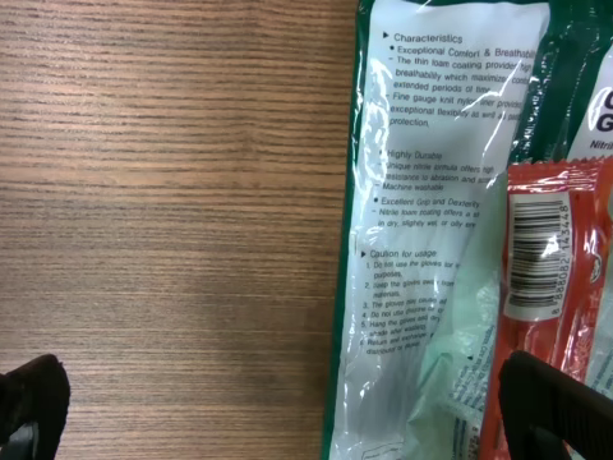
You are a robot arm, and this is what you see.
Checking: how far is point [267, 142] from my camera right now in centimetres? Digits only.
14.2
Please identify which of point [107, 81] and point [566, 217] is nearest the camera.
point [566, 217]
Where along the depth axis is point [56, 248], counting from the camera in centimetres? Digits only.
14.4
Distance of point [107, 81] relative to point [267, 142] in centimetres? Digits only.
5.6
